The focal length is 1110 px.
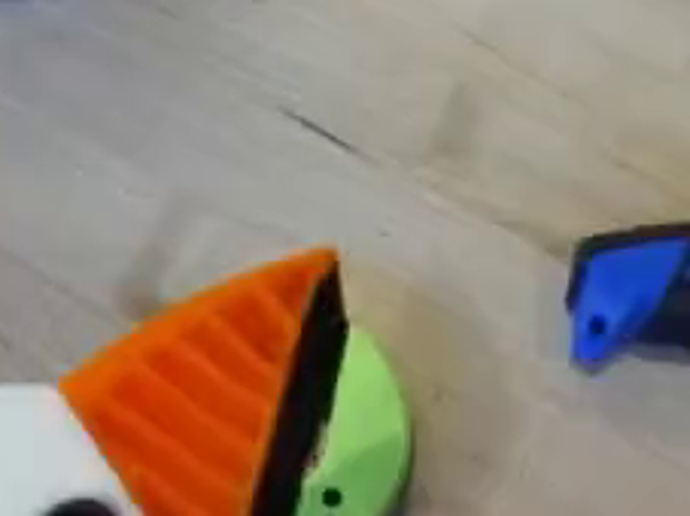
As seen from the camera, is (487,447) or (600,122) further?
(600,122)

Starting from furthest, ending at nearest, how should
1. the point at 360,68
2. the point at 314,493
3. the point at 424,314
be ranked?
the point at 360,68
the point at 424,314
the point at 314,493

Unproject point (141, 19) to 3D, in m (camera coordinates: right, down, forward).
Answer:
(-0.071, -0.086, 0.419)

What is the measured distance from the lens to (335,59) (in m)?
0.417

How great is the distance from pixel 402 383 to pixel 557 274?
6.8 centimetres

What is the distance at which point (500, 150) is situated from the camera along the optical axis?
40.6cm

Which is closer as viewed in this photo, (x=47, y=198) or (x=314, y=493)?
(x=314, y=493)

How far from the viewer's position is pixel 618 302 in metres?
0.352

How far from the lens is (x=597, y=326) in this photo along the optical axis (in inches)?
14.07

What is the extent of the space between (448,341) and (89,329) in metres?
0.114

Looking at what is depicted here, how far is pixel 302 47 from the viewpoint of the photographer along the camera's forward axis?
41.8 centimetres

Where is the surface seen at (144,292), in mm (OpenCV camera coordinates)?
(-63, 11, 383)

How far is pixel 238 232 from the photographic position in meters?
0.391

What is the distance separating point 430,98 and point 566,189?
0.200ft

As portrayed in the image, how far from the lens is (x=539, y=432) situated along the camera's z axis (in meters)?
0.369

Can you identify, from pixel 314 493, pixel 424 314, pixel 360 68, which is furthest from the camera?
pixel 360 68

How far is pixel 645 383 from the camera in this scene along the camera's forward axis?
375 millimetres

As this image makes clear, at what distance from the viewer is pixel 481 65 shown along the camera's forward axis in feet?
1.372

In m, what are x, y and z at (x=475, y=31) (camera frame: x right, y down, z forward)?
(0.050, -0.087, 0.424)

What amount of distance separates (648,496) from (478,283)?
9.3 centimetres

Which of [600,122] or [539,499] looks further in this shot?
[600,122]

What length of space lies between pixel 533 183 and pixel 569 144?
2.2 cm

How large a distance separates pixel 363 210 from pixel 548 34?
0.104 metres
